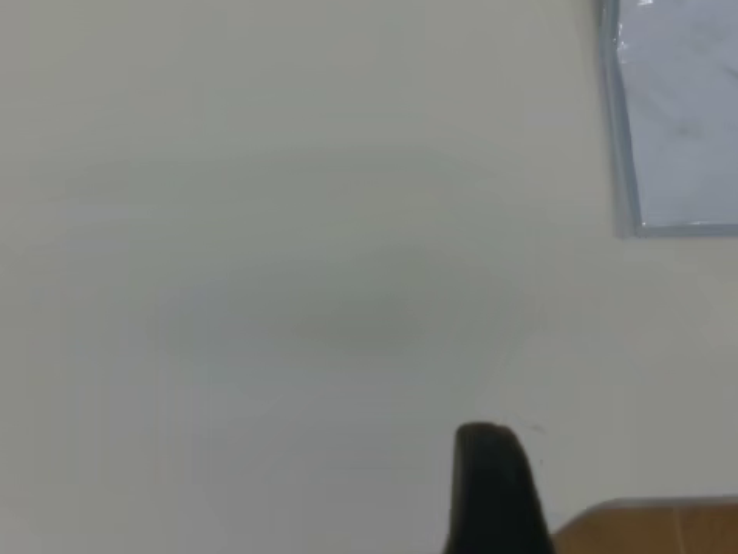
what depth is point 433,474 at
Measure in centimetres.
46.3 centimeters

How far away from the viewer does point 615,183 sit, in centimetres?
54.2 centimeters

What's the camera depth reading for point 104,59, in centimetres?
56.7 centimeters

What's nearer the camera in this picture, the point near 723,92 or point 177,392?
point 177,392

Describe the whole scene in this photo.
A plain, pale grey-white surface fills most of the view, with a shiny, flat grey item with a raised edge partly visible at the top right. A blurry dark finger-like shape pokes up from the bottom edge, and a brown area shows in the bottom right corner.

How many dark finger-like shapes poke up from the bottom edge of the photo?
just one

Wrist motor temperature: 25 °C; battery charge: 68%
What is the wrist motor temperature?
The wrist motor temperature is 25 °C.

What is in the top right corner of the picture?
a flat, shiny pale grey item with a raised edge

